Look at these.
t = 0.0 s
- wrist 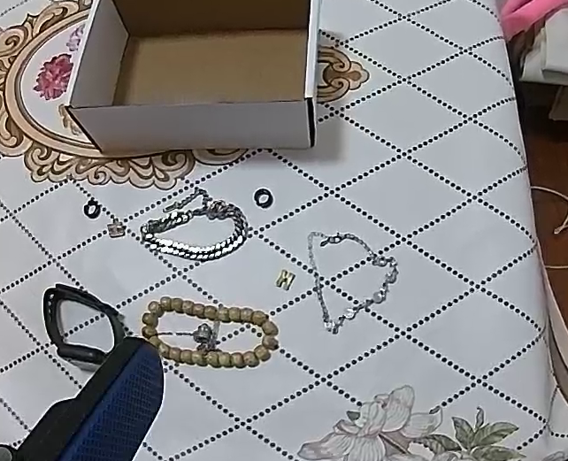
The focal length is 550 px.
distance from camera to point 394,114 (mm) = 418
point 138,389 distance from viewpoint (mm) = 106
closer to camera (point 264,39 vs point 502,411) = point 502,411
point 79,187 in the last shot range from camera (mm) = 423
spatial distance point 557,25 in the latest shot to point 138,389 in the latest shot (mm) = 829
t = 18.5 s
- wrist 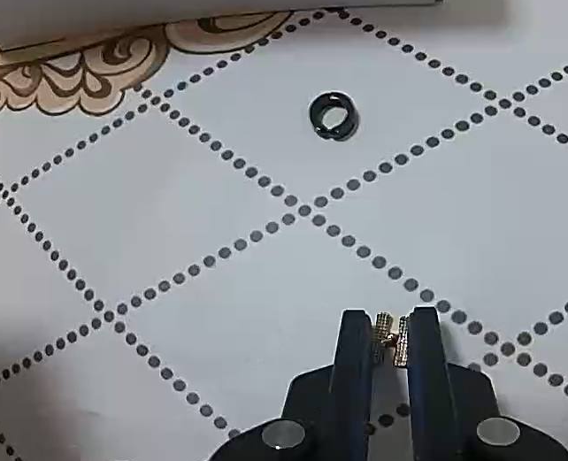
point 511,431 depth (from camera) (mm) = 77
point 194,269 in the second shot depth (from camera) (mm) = 148
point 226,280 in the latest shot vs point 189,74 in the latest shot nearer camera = point 226,280 in the latest shot
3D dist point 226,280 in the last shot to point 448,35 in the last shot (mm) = 96
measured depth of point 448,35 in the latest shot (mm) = 152
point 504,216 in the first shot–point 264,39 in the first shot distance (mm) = 247
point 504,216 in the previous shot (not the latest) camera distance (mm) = 382
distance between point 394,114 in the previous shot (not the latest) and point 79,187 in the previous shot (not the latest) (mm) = 261
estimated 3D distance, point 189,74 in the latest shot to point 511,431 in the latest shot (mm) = 139
